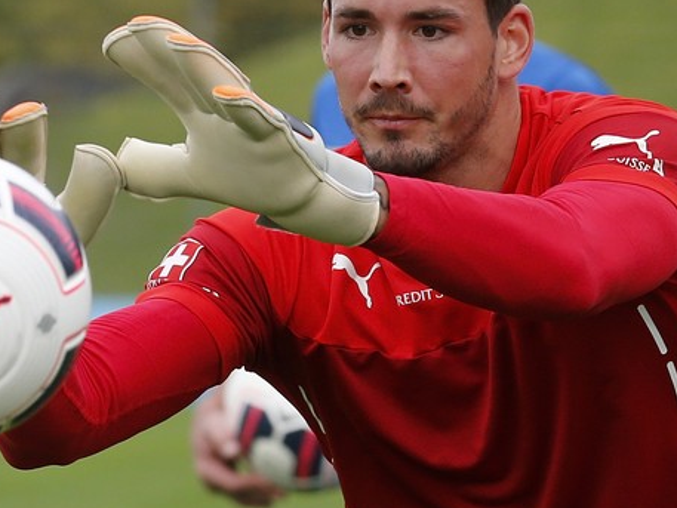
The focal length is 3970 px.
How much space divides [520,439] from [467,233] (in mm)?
1640

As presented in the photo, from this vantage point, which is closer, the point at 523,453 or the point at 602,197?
the point at 602,197

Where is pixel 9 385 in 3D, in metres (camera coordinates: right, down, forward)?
(-0.52, 0.21, 6.23)

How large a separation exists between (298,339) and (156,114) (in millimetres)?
28506

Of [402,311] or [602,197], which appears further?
[402,311]

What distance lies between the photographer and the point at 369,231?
6083mm

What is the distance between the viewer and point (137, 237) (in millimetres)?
37976

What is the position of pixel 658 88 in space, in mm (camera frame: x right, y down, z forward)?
(3022, -1567, 37575)

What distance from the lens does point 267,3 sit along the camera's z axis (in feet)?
131

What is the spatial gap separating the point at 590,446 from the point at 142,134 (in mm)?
26331

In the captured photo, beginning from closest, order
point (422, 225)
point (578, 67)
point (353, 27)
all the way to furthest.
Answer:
point (422, 225)
point (353, 27)
point (578, 67)

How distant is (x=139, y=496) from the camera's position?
24442mm

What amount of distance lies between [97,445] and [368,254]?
2.95 feet

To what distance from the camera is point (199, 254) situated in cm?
793

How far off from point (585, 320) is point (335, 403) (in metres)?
0.77

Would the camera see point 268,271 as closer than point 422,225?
No

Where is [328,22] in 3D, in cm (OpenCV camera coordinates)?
(-2, -45, 773)

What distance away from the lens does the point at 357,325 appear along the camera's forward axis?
788cm

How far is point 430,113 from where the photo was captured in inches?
289

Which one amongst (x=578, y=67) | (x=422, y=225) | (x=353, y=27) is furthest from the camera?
(x=578, y=67)

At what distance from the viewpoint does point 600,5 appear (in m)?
39.4

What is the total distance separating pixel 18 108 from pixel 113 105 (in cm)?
3172

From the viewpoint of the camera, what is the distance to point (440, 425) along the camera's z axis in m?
7.81
